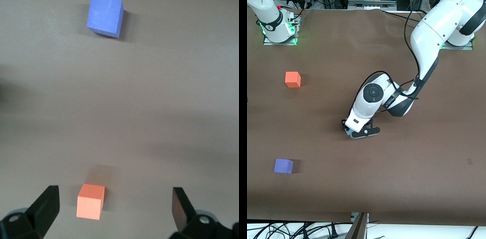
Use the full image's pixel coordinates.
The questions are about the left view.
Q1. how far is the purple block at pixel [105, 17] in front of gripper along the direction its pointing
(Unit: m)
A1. I'd say 0.239m.

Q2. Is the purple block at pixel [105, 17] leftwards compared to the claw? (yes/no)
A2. yes

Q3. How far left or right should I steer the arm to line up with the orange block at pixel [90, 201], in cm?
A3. Roughly 8.6cm left.

